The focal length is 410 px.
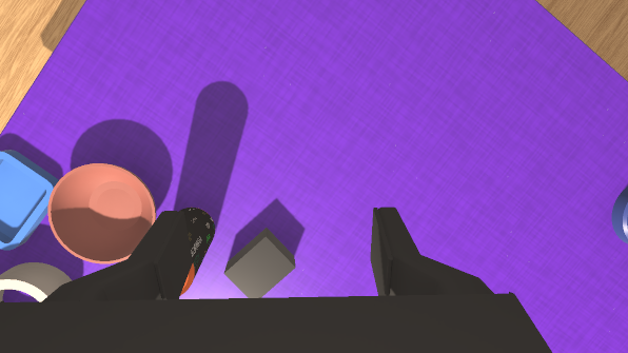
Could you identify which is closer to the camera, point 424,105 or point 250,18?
point 250,18

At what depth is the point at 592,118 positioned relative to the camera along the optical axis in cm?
50.8

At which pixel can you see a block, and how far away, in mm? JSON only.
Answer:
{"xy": [260, 265], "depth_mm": 463}

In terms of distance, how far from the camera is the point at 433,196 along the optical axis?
1.661 ft

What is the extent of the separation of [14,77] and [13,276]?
3.536 feet

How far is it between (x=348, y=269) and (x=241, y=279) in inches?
5.21

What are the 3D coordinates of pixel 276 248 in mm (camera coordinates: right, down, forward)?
(-42, 80, 462)

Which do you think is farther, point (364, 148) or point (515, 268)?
point (515, 268)

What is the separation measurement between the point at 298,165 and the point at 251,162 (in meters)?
0.055

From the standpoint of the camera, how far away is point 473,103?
0.492m

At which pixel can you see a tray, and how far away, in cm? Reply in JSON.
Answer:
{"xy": [10, 198], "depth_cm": 45.8}

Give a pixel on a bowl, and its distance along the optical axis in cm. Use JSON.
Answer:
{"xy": [100, 212], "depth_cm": 46.9}

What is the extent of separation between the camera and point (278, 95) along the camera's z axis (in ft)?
1.540

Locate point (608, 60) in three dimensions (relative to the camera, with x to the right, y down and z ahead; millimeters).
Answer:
(991, -390, 1401)

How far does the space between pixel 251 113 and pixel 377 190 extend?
175mm

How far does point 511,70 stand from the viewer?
0.489m

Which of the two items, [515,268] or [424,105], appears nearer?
[424,105]

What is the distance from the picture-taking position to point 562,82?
0.497 meters

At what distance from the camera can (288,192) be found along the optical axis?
48.9cm

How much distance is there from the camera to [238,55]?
45.8cm
